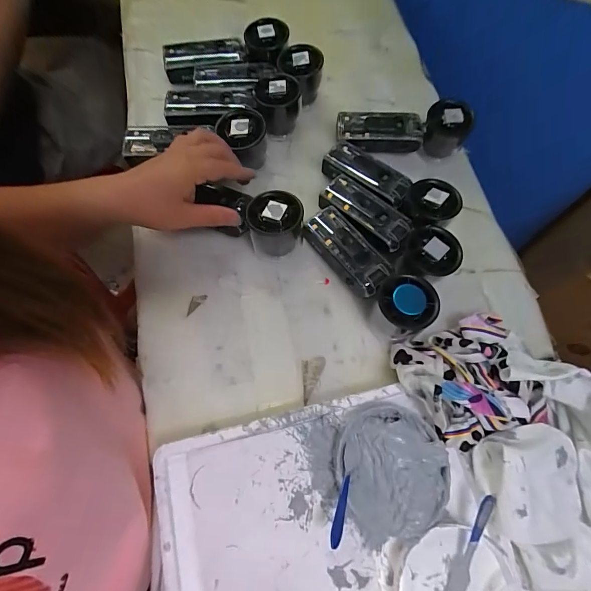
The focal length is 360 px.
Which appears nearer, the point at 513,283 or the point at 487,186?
the point at 513,283

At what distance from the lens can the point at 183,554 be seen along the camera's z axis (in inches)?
11.05

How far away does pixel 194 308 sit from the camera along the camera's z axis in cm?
37.9

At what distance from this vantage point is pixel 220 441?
31.4cm

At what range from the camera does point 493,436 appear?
321 mm

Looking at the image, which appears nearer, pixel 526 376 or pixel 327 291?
pixel 526 376

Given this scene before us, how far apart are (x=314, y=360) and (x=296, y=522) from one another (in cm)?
14.1

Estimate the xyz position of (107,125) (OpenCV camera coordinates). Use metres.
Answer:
(-0.356, -0.321, 0.680)

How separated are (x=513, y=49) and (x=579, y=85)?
0.287 metres

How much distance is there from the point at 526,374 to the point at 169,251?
0.376 metres

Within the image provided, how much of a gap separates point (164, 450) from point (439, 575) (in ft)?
0.815

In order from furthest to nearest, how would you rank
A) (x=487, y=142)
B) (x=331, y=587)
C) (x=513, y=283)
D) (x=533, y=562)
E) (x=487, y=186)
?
(x=487, y=186) > (x=487, y=142) > (x=513, y=283) > (x=533, y=562) > (x=331, y=587)

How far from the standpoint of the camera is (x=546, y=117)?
0.969 metres

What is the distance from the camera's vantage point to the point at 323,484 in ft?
1.019

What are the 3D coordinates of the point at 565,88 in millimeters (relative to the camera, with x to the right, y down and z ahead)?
(657, -505, 875)

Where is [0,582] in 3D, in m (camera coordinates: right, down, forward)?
(-0.132, 0.128, 0.161)

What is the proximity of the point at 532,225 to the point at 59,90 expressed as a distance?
5.143ft

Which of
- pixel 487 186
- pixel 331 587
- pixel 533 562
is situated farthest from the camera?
pixel 487 186

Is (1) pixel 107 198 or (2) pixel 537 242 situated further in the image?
(2) pixel 537 242

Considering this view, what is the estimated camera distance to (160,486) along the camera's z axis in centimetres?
29.4

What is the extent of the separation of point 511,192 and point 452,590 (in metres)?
1.344

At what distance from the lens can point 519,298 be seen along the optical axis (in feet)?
1.401

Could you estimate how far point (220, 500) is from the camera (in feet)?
0.979
